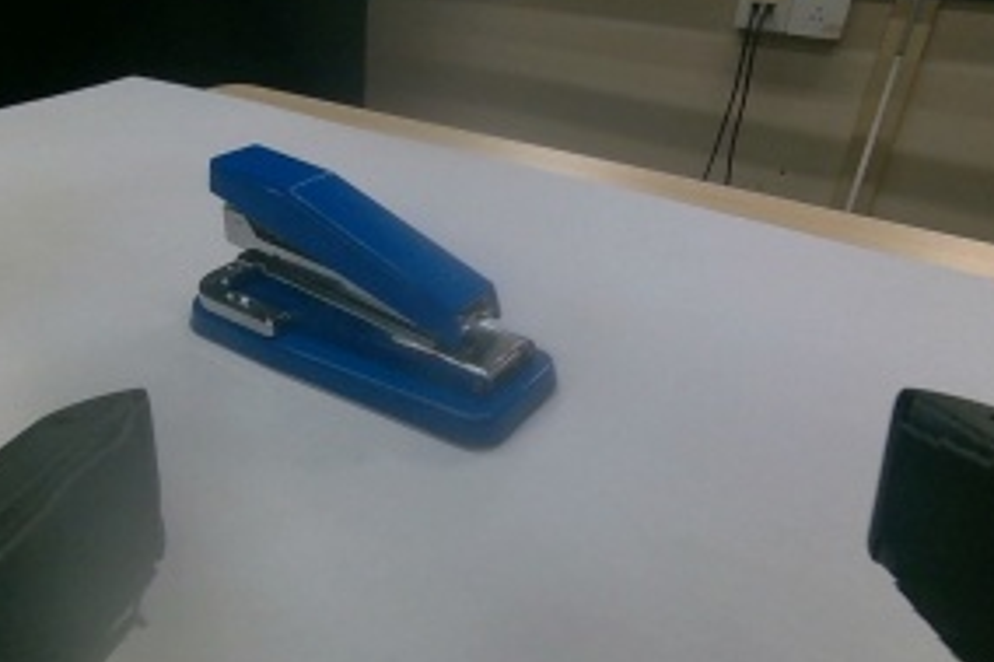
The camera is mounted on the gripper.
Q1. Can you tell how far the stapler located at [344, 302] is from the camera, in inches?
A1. 10

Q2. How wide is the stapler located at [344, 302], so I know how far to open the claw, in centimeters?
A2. 6

